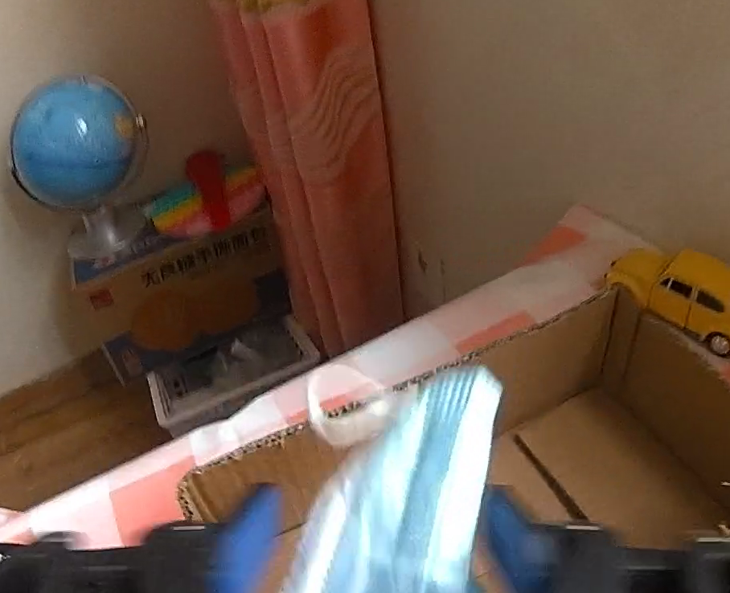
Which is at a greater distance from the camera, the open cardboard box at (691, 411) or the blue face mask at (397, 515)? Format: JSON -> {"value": "open cardboard box"}
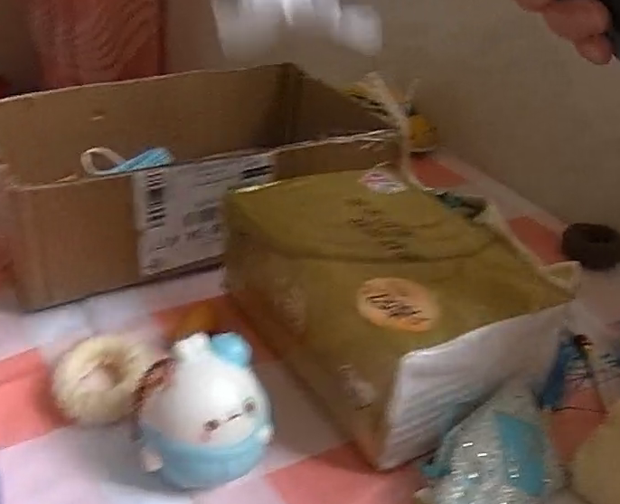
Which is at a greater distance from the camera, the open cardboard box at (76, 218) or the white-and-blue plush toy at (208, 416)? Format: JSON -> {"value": "open cardboard box"}
